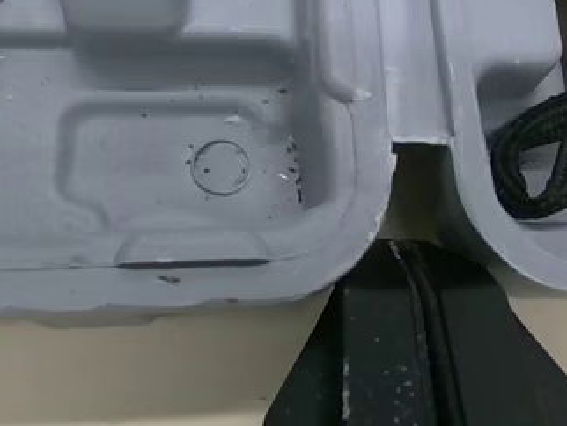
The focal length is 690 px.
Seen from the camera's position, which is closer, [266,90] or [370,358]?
[370,358]

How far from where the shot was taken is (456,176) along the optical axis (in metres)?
0.080

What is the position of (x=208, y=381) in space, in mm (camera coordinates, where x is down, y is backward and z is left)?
(23, -93, 10)

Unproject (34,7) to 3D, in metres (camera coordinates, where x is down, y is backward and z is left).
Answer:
(-0.028, -0.096, 0.034)

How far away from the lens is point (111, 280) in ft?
0.236

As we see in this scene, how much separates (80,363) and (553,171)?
70 millimetres

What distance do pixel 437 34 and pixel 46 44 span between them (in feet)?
0.173

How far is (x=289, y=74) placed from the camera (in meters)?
0.096

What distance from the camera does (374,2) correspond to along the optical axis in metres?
0.087

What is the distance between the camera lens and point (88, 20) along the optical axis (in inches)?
3.52

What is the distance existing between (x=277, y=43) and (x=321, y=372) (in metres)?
0.045

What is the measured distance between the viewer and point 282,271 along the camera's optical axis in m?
0.073

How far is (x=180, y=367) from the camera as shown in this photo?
93mm

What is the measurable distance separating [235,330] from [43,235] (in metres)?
0.028

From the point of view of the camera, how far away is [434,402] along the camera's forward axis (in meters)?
0.066

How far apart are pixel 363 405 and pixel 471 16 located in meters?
0.055

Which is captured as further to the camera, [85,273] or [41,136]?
[41,136]

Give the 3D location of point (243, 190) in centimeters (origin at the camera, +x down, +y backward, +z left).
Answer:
(-0.3, -9.5, 0.5)

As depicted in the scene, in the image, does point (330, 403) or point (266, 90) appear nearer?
point (330, 403)

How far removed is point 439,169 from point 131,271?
0.039 m

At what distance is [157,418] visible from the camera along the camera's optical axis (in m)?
0.091
